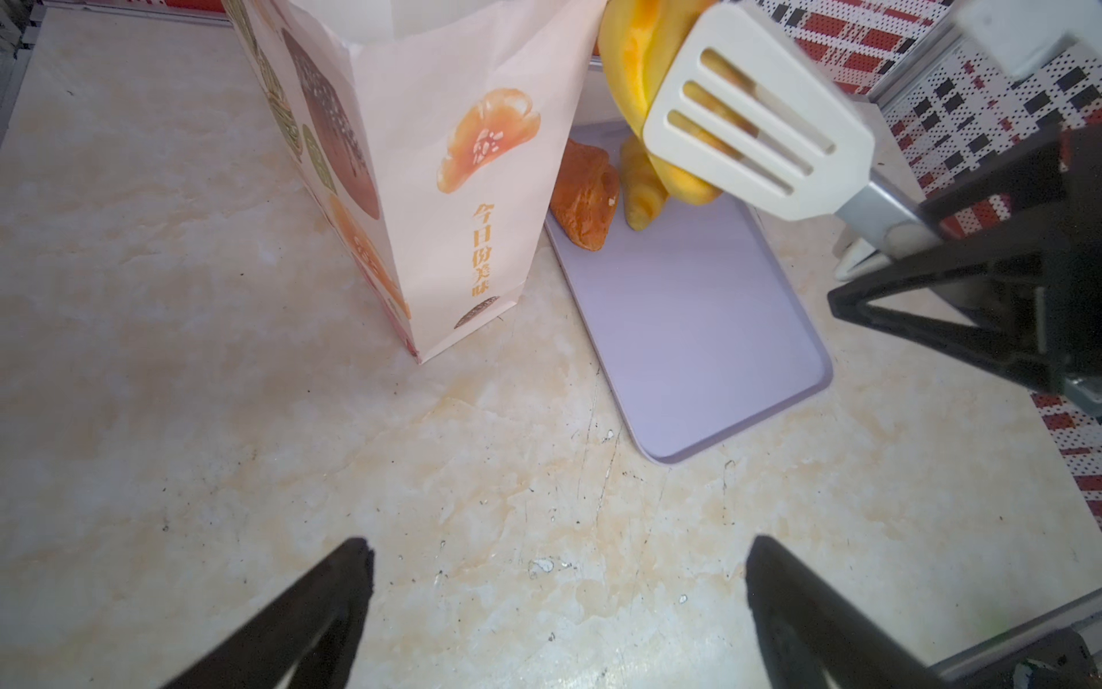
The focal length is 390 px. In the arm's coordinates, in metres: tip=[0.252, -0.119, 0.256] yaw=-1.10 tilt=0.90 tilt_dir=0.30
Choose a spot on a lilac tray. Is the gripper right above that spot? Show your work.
Lilac tray: at (697, 333)
Spot straight below the gripper: (491, 535)
Gap right in the image ≈ 0.210 m
Gap up in the image ≈ 0.185 m
Image right, in the arm's axes = (cos(yaw), sin(yaw)) = (cos(-1.10), sin(-1.10)) = (0.454, -0.891)
Image up, in the arm's axes = (-sin(yaw), cos(yaw)) = (0.891, 0.454)
Move = gap right × image right + gap up × image up = 0.210 × (0.454, -0.891) + 0.185 × (0.891, 0.454) = (0.260, -0.103) m
Target = tip + move = (0.252, -0.119) + (0.260, -0.103) = (0.512, -0.222) m
Distance to move = √(0.260² + (-0.103)²) = 0.280 m
Lined up (within 0.02 m)? 0.280 ≥ 0.02, so no
